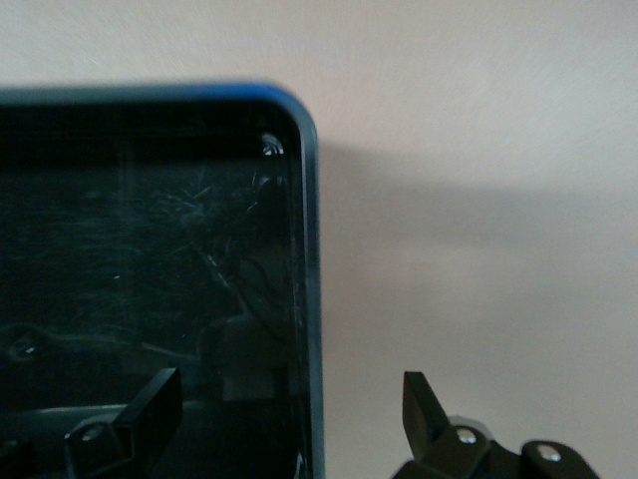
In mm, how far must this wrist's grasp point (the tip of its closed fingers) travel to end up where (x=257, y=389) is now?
60

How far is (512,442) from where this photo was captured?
0.254 m

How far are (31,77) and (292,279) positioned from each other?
0.158 meters

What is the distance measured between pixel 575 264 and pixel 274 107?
7.59 inches

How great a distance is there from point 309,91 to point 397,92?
4.4 cm

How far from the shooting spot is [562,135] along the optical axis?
20.2 centimetres

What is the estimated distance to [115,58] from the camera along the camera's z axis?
181 mm

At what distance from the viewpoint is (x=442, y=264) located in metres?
0.218

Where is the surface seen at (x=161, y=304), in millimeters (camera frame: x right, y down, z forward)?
(-84, 34, 202)

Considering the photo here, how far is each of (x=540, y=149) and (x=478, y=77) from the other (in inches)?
2.04

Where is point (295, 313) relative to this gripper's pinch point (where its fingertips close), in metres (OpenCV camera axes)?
(-0.003, -0.021, 0.043)

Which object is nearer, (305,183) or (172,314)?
(305,183)

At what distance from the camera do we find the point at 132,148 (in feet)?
0.613

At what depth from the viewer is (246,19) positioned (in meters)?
0.180

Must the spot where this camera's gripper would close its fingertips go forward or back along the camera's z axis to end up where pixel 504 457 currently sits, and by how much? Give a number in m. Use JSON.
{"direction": "back", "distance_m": 0.061}

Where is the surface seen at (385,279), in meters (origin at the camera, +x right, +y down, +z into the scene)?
(0.036, 0.022, 0.218)

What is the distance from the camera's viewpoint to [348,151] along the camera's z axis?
19.8 centimetres

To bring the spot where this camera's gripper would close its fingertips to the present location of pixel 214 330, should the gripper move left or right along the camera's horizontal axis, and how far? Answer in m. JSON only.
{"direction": "left", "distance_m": 0.046}

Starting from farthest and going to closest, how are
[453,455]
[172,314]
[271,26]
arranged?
[172,314]
[271,26]
[453,455]

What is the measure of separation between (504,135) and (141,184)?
0.617ft

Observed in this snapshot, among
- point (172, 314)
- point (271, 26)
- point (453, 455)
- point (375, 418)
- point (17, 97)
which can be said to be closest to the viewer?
point (453, 455)

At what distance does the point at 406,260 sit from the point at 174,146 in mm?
135

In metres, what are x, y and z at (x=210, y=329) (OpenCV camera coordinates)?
(-0.059, 0.048, 0.206)

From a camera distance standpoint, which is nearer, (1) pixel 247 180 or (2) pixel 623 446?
(1) pixel 247 180

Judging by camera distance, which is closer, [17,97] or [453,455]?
[453,455]

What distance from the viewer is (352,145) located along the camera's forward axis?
198 mm

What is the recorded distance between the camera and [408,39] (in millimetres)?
186
